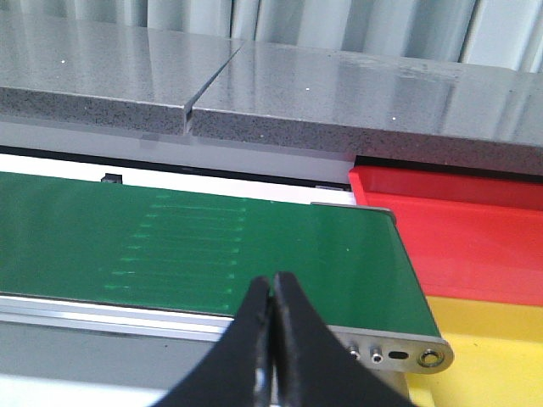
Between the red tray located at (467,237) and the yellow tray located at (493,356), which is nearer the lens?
the yellow tray

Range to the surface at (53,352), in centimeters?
27.3 cm

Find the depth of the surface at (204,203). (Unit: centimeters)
35.3 cm

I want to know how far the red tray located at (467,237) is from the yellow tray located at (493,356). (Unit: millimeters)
180 mm

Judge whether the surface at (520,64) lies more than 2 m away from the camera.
no

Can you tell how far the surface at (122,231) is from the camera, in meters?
0.309 m

